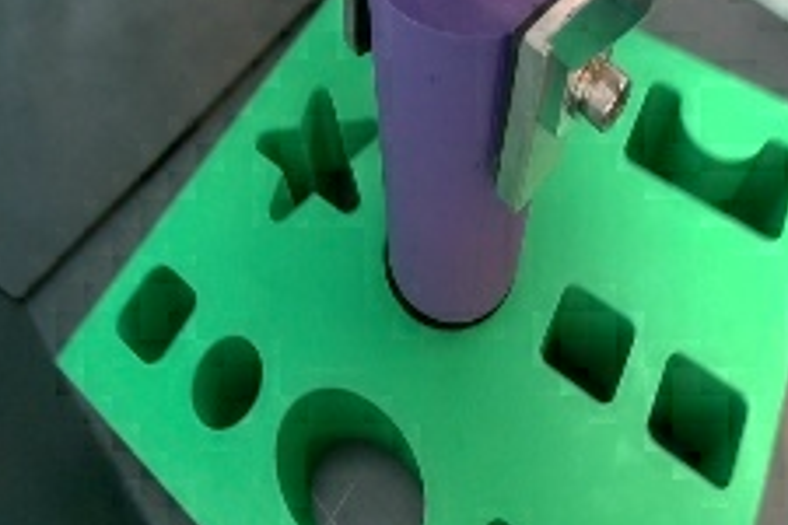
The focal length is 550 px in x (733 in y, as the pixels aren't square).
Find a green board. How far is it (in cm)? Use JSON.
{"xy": [607, 432], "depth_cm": 18.1}
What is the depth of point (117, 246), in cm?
29.0
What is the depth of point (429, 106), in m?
0.128
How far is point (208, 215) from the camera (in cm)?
23.2
